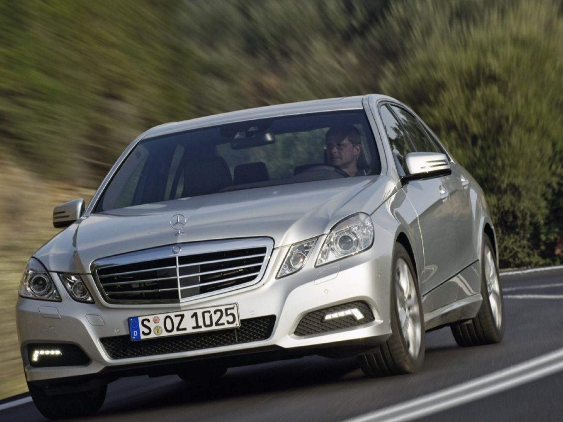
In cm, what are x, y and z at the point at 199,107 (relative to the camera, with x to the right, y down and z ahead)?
(-134, -169, 4498)

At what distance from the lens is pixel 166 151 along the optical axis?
1716 cm

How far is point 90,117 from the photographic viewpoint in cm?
3340

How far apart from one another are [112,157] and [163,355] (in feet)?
68.4

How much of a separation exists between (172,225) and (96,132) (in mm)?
19478

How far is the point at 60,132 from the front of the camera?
30.7 m

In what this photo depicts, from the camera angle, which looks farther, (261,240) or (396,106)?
(396,106)

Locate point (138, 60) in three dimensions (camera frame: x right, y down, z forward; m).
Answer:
(-1.88, -1.98, 36.08)

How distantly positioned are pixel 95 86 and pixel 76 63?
1246 mm

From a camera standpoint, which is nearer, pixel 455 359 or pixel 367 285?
pixel 367 285

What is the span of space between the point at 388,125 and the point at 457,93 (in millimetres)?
61559

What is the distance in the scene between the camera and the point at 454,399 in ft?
42.8

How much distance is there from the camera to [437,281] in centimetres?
1641

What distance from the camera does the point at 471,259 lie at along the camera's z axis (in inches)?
719

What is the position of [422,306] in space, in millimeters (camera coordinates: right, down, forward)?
(800, 538, 15548)

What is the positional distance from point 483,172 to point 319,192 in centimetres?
6521

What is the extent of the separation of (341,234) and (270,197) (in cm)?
102

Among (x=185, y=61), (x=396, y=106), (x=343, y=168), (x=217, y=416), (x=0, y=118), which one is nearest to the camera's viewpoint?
(x=217, y=416)

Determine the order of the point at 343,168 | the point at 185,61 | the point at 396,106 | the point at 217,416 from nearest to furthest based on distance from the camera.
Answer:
the point at 217,416, the point at 343,168, the point at 396,106, the point at 185,61

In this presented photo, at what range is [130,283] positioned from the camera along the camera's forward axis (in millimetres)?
13976

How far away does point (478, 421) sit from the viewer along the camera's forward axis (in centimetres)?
1166

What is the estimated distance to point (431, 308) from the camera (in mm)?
16102
